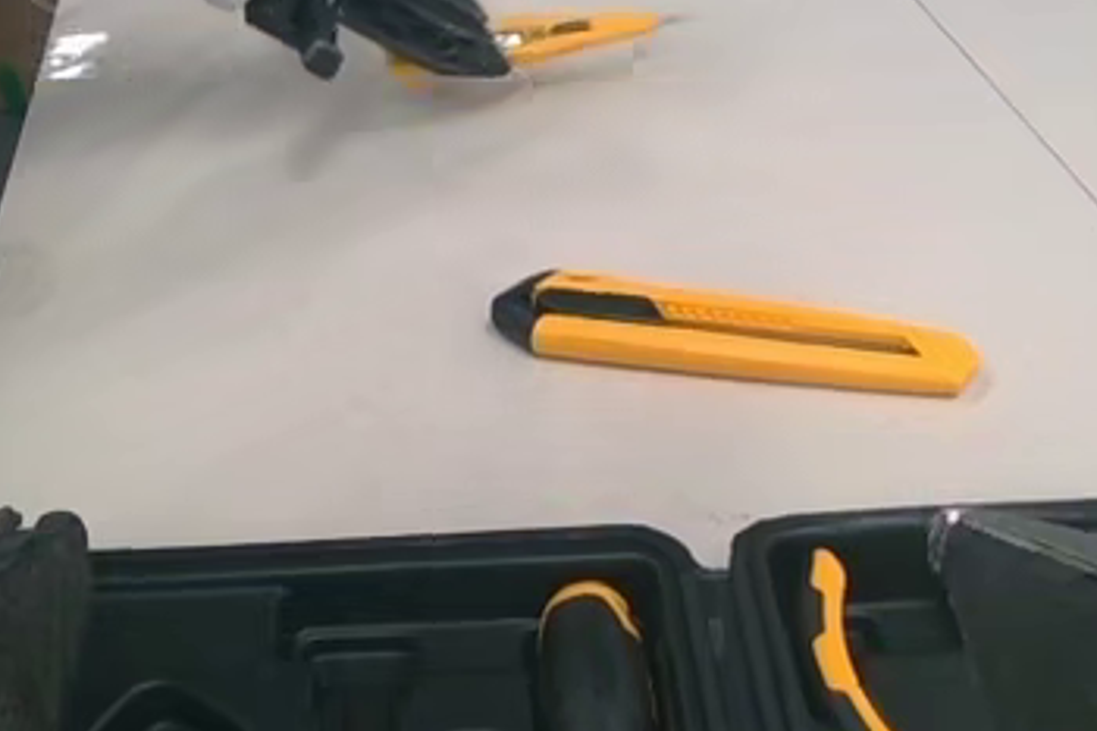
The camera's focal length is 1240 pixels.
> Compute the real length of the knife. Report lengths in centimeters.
14.7
